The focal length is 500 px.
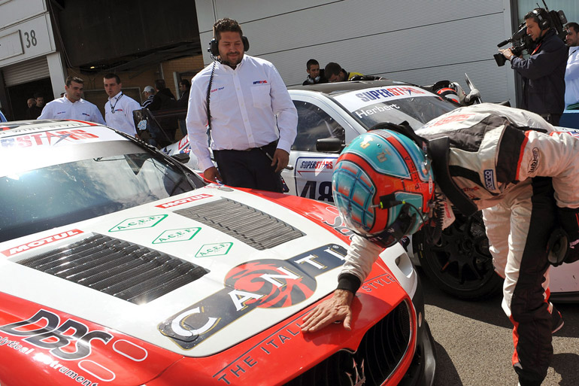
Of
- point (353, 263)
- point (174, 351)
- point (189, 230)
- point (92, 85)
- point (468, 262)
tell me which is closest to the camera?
point (174, 351)

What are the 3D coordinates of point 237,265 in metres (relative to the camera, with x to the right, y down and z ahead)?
(-0.22, 0.30, 2.13)

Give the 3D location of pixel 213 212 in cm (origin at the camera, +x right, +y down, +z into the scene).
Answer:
(-41, 11, 272)

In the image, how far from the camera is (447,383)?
2.46m

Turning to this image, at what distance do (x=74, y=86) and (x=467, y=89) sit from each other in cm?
595

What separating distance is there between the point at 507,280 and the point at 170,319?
54.2 inches

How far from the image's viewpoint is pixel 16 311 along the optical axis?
5.94ft

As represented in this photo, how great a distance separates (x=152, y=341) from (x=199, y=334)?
6.1 inches

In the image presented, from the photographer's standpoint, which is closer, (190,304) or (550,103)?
(190,304)

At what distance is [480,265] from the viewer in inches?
124

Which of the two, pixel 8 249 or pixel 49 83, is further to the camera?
pixel 49 83

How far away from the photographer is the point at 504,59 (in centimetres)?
586

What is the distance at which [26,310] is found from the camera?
181 cm

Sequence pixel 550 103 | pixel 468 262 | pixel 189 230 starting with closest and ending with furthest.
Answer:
pixel 189 230 < pixel 468 262 < pixel 550 103

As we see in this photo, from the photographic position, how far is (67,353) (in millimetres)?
1609

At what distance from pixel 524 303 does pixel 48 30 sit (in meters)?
16.2

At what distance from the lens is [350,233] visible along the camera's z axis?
2.63 meters

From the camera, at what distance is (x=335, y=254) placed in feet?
7.61

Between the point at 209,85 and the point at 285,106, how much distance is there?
616 mm

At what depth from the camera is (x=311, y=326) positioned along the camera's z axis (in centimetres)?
179

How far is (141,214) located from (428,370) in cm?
159

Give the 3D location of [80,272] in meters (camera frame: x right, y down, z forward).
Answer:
(-0.86, 0.32, 2.07)

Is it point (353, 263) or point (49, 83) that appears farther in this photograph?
point (49, 83)
